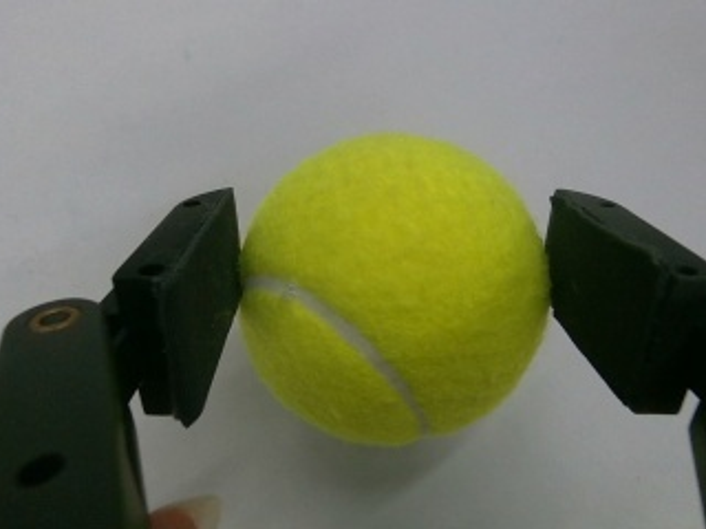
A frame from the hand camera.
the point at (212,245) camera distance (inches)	3.3
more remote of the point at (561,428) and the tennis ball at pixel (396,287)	point at (561,428)
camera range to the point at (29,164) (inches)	5.9
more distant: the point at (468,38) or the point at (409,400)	point at (468,38)
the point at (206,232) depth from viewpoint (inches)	3.2
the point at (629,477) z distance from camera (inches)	5.2
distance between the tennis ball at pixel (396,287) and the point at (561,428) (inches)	3.8
